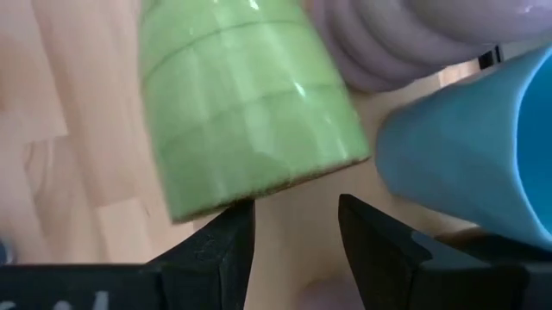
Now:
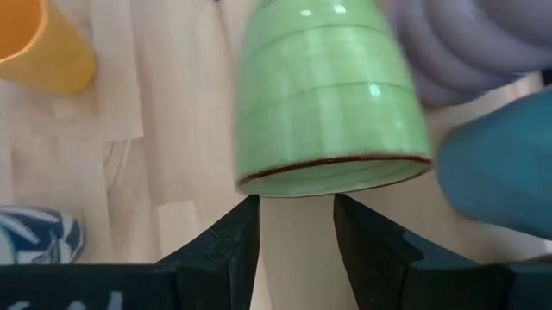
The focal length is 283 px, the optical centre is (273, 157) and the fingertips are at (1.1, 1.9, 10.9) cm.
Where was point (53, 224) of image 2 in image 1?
out of view
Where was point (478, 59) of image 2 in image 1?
[408, 53]
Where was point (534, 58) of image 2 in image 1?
[462, 53]
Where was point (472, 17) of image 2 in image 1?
[401, 15]
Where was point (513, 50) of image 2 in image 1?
[442, 45]
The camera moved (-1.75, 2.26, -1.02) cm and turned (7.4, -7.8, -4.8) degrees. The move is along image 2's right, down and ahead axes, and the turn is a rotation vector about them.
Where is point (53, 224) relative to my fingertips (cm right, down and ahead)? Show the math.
Same point in image 1: out of view, so can't triangulate
Depth: about 24.7 cm
Right of the camera: about -19.5 cm
Down from the camera: about 5.9 cm
Offset = (right, down, depth) - fingertips = (-19.5, 5.9, 24.7) - (1.1, 1.9, 10.9) = (-20.6, 4.0, 13.8) cm
Is that point where the fingertips would close? no
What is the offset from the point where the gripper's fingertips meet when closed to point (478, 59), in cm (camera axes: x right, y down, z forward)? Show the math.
Same point in image 1: (408, 53)
Lens distortion: small
With the camera's turn undone = (408, 53) rotated by (-7.4, 7.8, 4.8) degrees = (460, 100)
Parallax in y = 100 - 59 = 41 px
Pixels from centre = 100 - 157 = -57 px
Depth = (focal length * move down - pixels from centre * move ahead) / parallax = (283 * 2.26 - (-57) * (-1.02)) / 41 = (639.58 - 58.14) / 41 = 581.44 / 41 = 14.2 cm
Right of the camera = (x - centre x) * depth / focal length = (478 - 273) * 14.2 / 283 = 10.3 cm
Down from the camera = (y - centre y) * depth / focal length = (59 - 157) * 14.2 / 283 = -4.9 cm
Offset = (right, down, depth) - fingertips = (10.3, -4.9, 14.2) - (1.1, 1.9, 10.9) = (9.2, -6.8, 3.3) cm
Is that point where the fingertips would close? no
